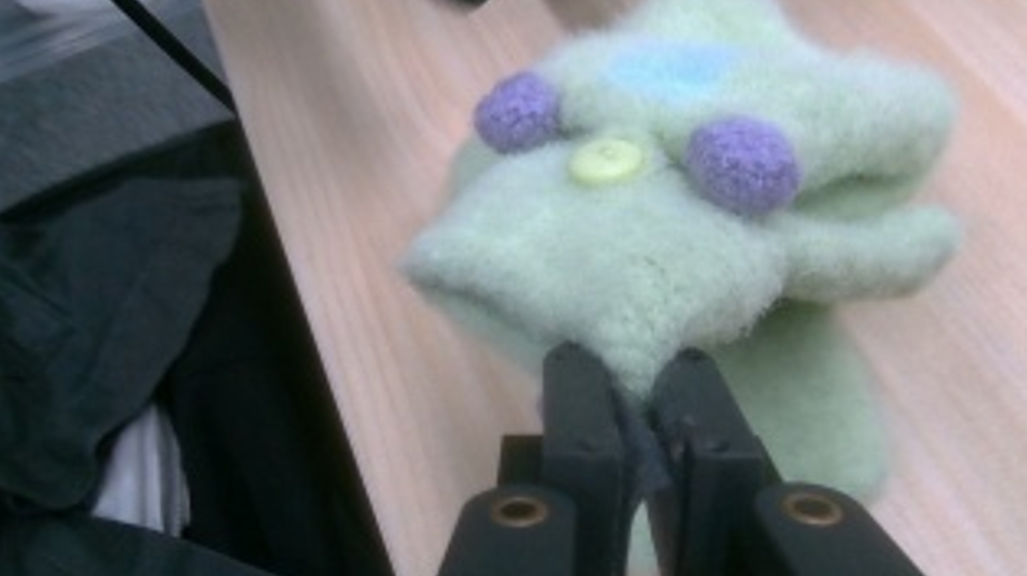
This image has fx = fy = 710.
### What's the small purple pom-pom at 740,158's width, in inches?
0.5 inches

### Compute the depth of the yellow button in camera coordinates. Answer in inches.
3.7 inches

